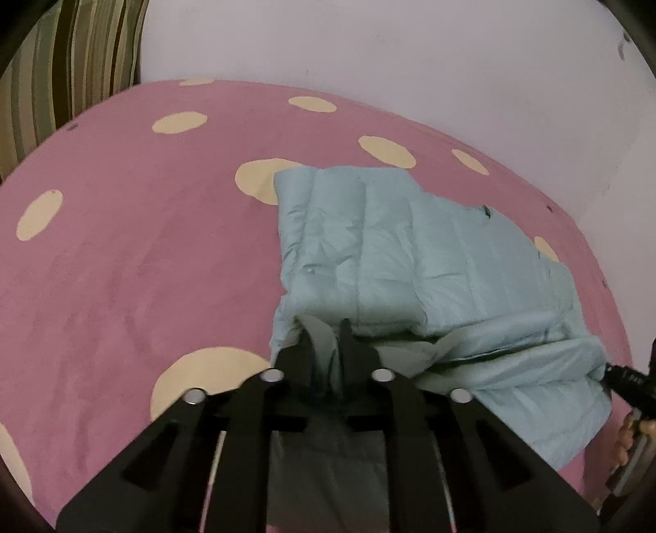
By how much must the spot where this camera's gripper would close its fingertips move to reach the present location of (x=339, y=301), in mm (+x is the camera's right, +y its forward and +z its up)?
(8, 41, 11)

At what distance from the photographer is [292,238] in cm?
20.5

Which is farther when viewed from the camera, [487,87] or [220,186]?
[487,87]

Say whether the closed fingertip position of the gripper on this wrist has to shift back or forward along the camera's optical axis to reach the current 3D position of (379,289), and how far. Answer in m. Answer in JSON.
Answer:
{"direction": "forward", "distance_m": 0.052}

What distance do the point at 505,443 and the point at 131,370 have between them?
0.668 ft

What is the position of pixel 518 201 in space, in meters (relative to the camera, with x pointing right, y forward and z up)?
(0.470, 0.479, 0.158)

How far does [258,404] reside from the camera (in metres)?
0.063

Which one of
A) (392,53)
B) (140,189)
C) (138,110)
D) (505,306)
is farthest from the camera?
(392,53)

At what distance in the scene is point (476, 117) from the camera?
1.809 feet

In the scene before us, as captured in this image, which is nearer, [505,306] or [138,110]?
[505,306]

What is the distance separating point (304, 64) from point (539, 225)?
732 mm

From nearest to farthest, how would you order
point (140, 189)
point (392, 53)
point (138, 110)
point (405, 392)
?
point (405, 392) → point (140, 189) → point (138, 110) → point (392, 53)

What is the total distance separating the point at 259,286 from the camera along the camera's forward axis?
19.8 centimetres

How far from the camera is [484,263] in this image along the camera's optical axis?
22.2 cm

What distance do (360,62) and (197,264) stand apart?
0.650 metres

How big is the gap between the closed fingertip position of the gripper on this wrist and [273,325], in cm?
6.1

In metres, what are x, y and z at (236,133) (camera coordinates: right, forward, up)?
(-0.145, 0.343, 0.210)

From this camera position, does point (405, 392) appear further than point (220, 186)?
No

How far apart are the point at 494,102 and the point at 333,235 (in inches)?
28.46

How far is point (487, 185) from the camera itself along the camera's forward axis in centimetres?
45.9

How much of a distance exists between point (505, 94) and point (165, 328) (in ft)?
2.953

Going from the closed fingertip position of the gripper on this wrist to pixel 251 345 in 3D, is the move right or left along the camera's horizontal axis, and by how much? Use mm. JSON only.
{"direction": "left", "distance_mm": 53}

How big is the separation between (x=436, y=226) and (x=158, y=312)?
0.881ft

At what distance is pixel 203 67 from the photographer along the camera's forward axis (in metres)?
0.515

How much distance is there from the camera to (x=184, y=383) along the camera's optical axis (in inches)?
5.32

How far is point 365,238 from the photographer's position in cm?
21.4

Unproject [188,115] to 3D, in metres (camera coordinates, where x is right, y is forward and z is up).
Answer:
(-0.264, 0.364, 0.286)
